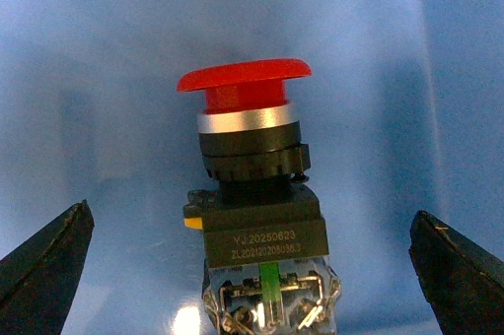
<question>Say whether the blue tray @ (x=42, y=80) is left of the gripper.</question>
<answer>yep</answer>
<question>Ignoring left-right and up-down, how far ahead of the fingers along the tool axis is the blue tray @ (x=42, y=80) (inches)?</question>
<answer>1.9 in in the pointing direction.</answer>
